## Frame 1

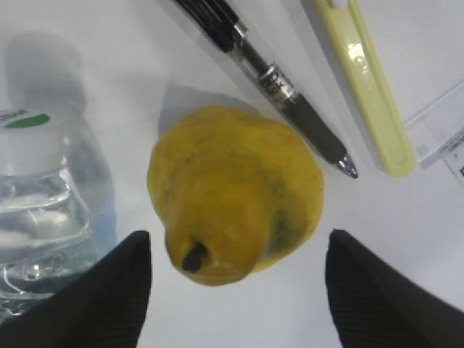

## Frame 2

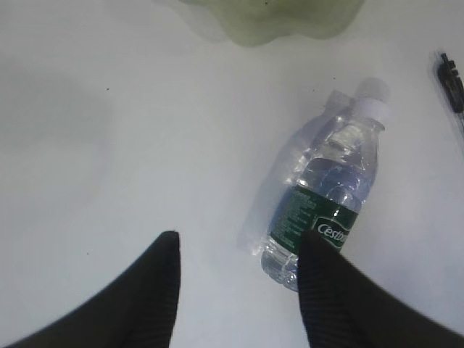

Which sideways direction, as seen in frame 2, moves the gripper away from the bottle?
left

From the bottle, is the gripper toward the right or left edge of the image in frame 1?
right

